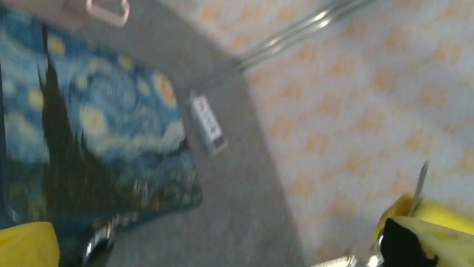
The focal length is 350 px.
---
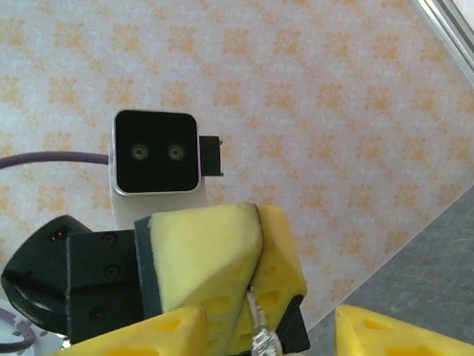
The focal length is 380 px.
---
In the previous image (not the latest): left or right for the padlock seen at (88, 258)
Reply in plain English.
Relative to my fingers, the padlock seen at (88, 258) is on my left.
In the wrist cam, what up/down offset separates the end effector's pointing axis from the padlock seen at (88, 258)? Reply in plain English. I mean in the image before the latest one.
In the wrist view, the vertical jog that puts the tool tip in line with the padlock seen at (88, 258) is 118 mm down.
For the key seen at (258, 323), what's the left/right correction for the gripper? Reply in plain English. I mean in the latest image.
Laterally, the key seen at (258, 323) lies away from the gripper tips by 4 mm left.
